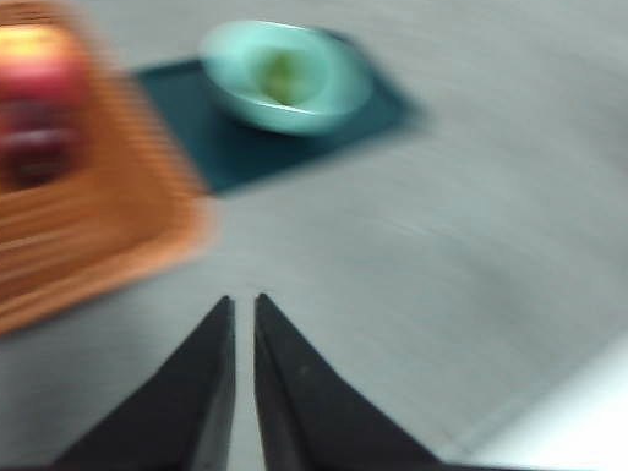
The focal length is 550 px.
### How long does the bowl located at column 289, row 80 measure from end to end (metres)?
About 0.171 metres.

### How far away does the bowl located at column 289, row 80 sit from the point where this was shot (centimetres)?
About 49.5 centimetres.

